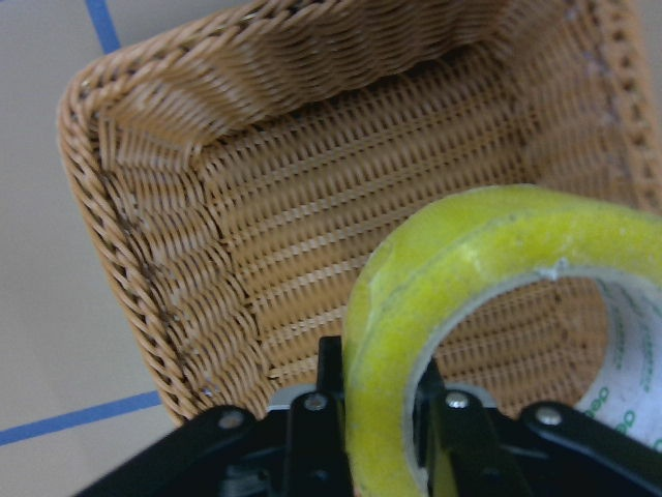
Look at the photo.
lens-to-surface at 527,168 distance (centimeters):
26
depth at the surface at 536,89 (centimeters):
24
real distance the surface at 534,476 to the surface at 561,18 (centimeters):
19
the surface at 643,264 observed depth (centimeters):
12
